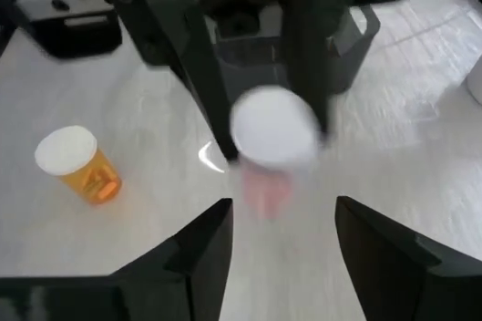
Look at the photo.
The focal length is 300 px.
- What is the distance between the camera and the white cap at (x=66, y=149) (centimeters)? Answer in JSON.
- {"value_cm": 23.7}
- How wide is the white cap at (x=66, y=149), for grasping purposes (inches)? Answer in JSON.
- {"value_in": 1.7}
